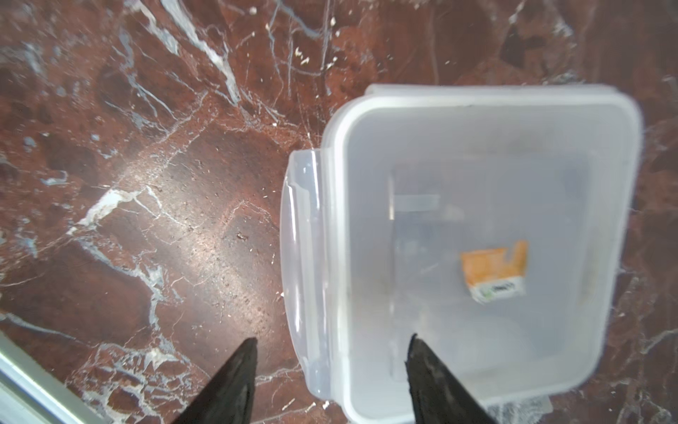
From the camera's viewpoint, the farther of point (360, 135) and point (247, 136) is point (247, 136).
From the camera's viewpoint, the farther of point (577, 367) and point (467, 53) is point (467, 53).
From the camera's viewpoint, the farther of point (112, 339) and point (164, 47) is point (112, 339).
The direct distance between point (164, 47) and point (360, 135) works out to 5.8 in.
